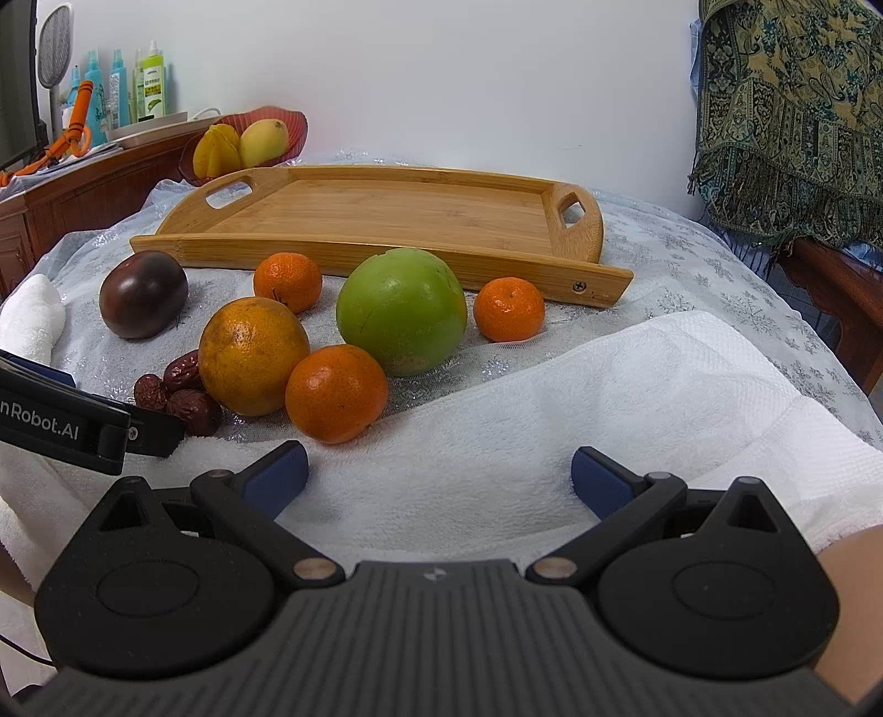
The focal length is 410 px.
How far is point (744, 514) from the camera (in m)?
0.067
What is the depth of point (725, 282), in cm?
31.0
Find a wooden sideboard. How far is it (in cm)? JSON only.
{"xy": [117, 197], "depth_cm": 45.2}
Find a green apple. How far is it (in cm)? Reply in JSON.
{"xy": [403, 302], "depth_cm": 16.4}
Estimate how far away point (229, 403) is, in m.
0.159
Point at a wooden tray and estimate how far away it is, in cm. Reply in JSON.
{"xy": [489, 225], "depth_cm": 32.8}
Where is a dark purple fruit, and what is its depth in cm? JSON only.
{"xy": [142, 294], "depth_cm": 19.7}
